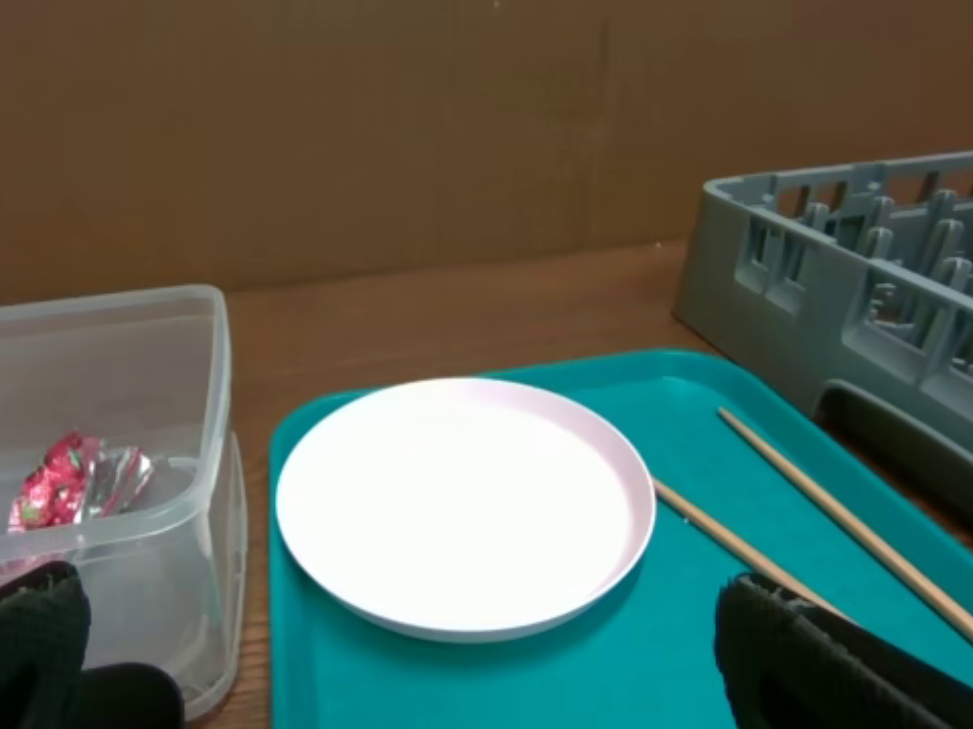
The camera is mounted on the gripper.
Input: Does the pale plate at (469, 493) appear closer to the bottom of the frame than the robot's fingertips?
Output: no
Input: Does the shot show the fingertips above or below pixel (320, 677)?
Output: above
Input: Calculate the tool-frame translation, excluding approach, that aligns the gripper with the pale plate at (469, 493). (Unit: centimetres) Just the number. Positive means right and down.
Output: (+3.4, +14.0)
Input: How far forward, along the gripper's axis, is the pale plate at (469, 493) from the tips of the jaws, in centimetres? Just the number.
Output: 21.1
